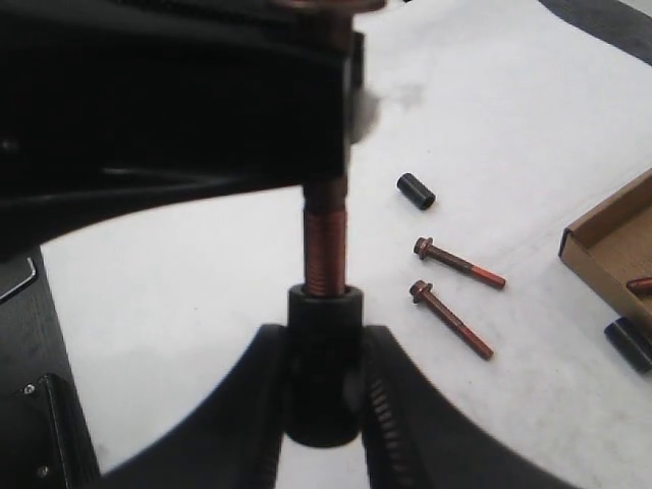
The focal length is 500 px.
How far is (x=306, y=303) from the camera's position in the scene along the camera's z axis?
0.351 feet

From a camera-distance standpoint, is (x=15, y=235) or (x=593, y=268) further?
(x=593, y=268)

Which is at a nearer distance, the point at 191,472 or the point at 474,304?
the point at 191,472

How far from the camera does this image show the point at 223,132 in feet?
0.279

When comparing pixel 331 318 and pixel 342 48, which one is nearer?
pixel 342 48

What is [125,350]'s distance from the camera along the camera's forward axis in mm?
428

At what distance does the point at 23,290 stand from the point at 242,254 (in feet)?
0.747

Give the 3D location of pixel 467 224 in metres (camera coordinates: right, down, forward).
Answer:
(0.118, 0.002, 0.424)

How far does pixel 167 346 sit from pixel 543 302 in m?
0.302

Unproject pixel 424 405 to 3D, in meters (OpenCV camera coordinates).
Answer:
(0.016, 0.030, 0.081)

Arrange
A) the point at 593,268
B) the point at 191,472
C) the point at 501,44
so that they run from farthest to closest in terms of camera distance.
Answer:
1. the point at 501,44
2. the point at 593,268
3. the point at 191,472

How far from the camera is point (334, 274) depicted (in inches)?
4.24

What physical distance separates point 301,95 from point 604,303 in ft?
1.172

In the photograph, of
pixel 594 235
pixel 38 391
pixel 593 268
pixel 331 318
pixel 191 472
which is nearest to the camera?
pixel 191 472

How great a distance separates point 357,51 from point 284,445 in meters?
0.328

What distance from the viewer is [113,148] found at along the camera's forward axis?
0.090 meters

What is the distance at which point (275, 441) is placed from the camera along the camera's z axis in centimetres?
9.7

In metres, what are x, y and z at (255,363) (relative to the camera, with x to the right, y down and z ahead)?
(-0.014, 0.027, 0.094)

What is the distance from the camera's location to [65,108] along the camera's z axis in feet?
0.287

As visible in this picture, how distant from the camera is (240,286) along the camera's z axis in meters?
0.438

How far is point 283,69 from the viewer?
79 mm

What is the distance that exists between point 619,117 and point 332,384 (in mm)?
451

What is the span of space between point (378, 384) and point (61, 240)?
512 mm
